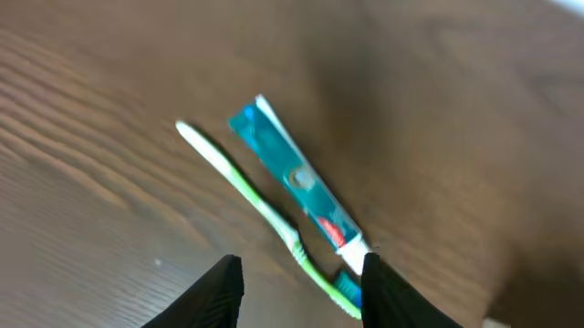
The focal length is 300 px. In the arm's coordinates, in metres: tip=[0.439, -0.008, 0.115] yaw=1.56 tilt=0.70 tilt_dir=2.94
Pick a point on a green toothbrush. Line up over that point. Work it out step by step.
Green toothbrush: pixel (288, 233)
Where the gripper would land: (265, 249)
Error right in the picture ≈ 0.015 m
Error up in the picture ≈ 0.011 m
Picture right, in the arm's axes = (cos(yaw), sin(yaw)) = (cos(1.56), sin(1.56)) = (0.011, 1.000)
Picture up, in the arm's axes = (-sin(yaw), cos(yaw)) = (-1.000, 0.011)
Move = error right × picture right + error up × picture up = 0.015 × (0.011, 1.000) + 0.011 × (-1.000, 0.011) = (-0.011, 0.015) m
Target = tip + move = (0.439, -0.008) + (-0.011, 0.015) = (0.428, 0.007) m
Distance to move = √((-0.011)² + 0.015²) = 0.019 m
Already lined up (within 0.02 m)? 0.019 < 0.02, so yes
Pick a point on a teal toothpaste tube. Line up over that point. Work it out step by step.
Teal toothpaste tube: pixel (256, 124)
Where the gripper would land: (265, 249)
Error right in the picture ≈ -0.010 m
Error up in the picture ≈ 0.089 m
Picture right, in the arm's axes = (cos(yaw), sin(yaw)) = (cos(1.56), sin(1.56)) = (0.011, 1.000)
Picture up, in the arm's axes = (-sin(yaw), cos(yaw)) = (-1.000, 0.011)
Move = error right × picture right + error up × picture up = -0.010 × (0.011, 1.000) + 0.089 × (-1.000, 0.011) = (-0.089, -0.009) m
Target = tip + move = (0.439, -0.008) + (-0.089, -0.009) = (0.350, -0.017) m
Distance to move = √((-0.089)² + (-0.009)²) = 0.089 m
Already lined up (within 0.02 m)? 0.089 ≥ 0.02, so no
